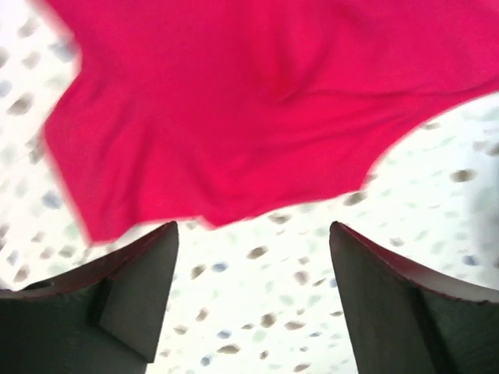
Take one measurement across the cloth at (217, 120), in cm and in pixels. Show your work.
True size ≈ 34.6 cm
Edge pixels: (47, 120), (423, 120)
Size in the image = 423 - 47 = 376 px
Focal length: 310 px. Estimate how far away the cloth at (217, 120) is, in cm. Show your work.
Distance = focal length · true size / size in the image = 310 · 34.6 / 376 = 28.5 cm
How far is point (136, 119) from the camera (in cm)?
27.9
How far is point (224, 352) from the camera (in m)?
0.392
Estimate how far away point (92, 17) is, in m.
0.248
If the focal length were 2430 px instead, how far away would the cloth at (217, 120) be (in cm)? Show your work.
Distance = focal length · true size / size in the image = 2430 · 34.6 / 376 = 223.6 cm
